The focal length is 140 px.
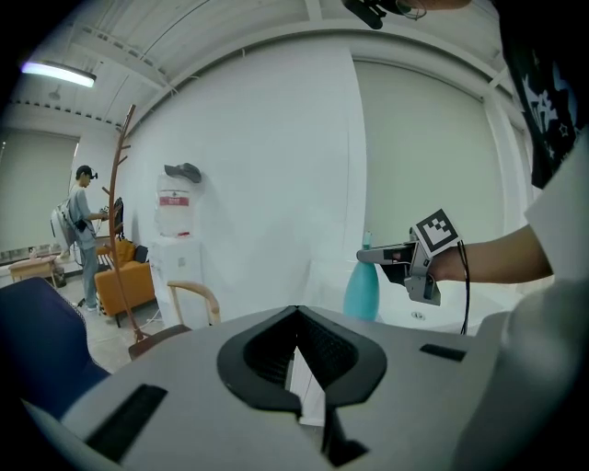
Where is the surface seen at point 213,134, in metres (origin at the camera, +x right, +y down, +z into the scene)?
(-0.645, -0.795, 0.867)

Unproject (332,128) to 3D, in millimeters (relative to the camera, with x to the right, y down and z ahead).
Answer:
(217, -607, 662)

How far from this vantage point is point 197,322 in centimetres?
78.7

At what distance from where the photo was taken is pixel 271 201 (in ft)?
2.571

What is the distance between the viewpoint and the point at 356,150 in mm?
645

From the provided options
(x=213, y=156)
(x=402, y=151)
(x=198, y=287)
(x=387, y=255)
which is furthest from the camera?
(x=213, y=156)

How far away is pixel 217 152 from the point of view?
0.861 metres

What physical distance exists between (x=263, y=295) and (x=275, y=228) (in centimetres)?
44.6

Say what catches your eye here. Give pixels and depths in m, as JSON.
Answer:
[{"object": "spray bottle", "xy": [362, 294], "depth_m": 0.250}]

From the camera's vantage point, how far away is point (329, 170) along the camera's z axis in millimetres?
691

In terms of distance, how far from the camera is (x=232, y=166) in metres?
0.835

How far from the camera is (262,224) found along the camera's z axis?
80.7cm

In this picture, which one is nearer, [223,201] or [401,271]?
[401,271]

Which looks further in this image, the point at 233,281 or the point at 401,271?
the point at 233,281

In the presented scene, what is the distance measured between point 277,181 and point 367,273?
26.87 inches

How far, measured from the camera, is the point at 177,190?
0.740 metres

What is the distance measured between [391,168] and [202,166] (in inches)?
53.19

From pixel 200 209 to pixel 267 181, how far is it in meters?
0.583
